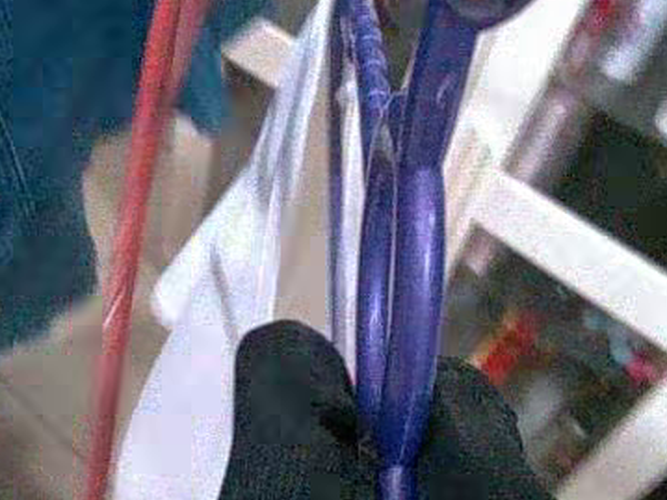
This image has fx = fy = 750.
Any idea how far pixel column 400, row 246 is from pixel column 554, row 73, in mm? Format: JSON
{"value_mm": 652}
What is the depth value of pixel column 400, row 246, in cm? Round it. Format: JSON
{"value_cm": 8}
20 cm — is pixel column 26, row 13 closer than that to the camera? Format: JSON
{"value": false}
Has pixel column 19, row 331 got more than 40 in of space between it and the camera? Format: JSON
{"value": false}
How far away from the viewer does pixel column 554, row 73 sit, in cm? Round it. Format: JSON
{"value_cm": 68}
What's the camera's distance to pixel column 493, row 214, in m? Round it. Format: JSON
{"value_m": 0.74}
